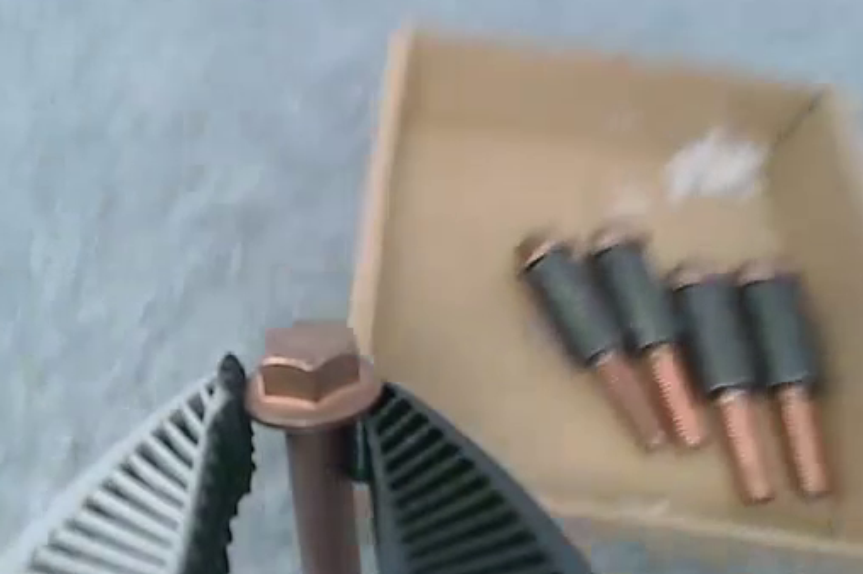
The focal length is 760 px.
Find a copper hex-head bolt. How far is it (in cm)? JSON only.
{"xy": [559, 282], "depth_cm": 23.5}
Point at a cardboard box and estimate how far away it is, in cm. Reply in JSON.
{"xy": [503, 143], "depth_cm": 28.4}
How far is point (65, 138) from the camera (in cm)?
27.6
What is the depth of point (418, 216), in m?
0.263
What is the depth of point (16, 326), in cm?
23.5
